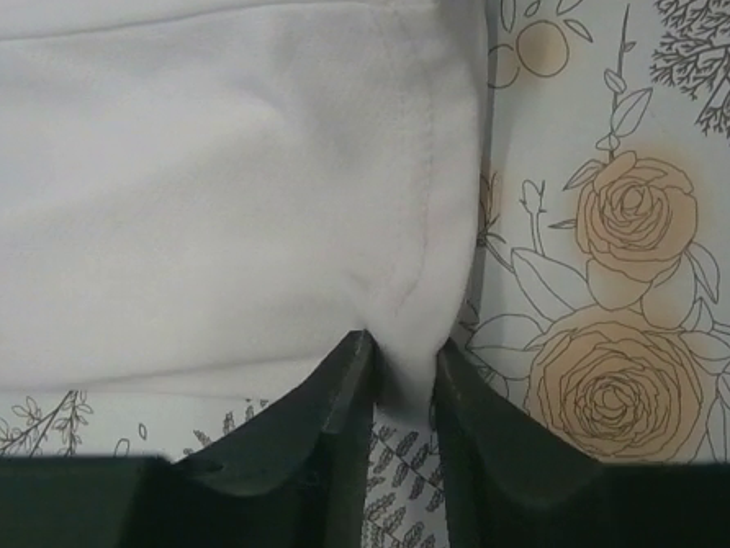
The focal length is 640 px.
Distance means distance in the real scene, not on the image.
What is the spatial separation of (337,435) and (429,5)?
0.087 metres

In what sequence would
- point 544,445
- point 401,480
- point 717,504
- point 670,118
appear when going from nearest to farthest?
point 717,504 < point 544,445 < point 670,118 < point 401,480

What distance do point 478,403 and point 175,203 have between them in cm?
9.7

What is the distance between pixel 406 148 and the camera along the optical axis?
144mm

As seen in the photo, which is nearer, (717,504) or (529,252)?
(717,504)

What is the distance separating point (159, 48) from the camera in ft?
0.517

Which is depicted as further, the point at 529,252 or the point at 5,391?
the point at 5,391

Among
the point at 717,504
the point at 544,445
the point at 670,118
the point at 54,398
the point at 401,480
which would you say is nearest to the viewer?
the point at 717,504

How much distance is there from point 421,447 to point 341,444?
0.248ft

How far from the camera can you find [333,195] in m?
0.152

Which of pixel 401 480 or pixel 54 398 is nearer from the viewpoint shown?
pixel 401 480

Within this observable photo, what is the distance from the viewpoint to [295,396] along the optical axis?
10.6 cm

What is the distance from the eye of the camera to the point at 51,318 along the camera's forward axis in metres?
0.176

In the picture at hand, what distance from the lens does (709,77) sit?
13.2 centimetres

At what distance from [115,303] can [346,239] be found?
0.212ft

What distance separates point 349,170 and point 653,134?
0.068 metres

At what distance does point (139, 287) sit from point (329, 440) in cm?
9.9

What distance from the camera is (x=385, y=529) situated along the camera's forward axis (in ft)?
0.521

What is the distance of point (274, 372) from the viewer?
163mm

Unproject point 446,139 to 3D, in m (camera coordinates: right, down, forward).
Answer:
(0.018, -0.030, 0.141)

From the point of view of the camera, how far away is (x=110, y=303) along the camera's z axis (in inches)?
6.72

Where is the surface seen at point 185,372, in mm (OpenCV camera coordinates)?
(-46, 25, 168)

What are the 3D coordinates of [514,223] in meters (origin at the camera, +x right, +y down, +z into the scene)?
(0.034, -0.012, 0.145)
